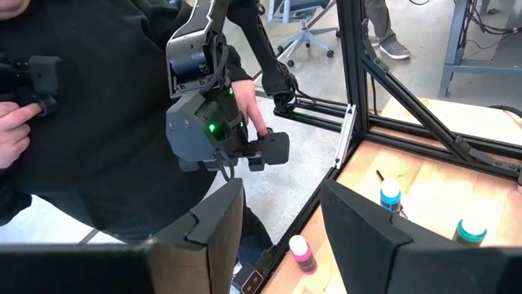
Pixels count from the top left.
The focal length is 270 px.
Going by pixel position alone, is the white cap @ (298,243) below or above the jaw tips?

Below.

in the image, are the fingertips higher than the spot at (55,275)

Yes.

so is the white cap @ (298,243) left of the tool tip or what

No.

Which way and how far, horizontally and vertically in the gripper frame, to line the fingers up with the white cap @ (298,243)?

0.051 m to the right; 0.246 m down.

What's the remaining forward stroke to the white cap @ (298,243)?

About 0.251 m.

